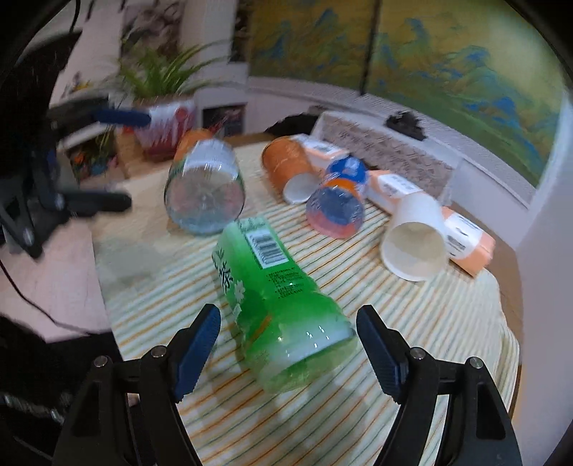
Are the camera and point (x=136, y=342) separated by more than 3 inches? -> yep
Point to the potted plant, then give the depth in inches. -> (x=161, y=104), 12.6 inches
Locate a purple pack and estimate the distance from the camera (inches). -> not visible
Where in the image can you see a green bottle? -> (x=279, y=308)
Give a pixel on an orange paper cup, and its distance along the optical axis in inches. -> (x=288, y=169), 10.6 inches
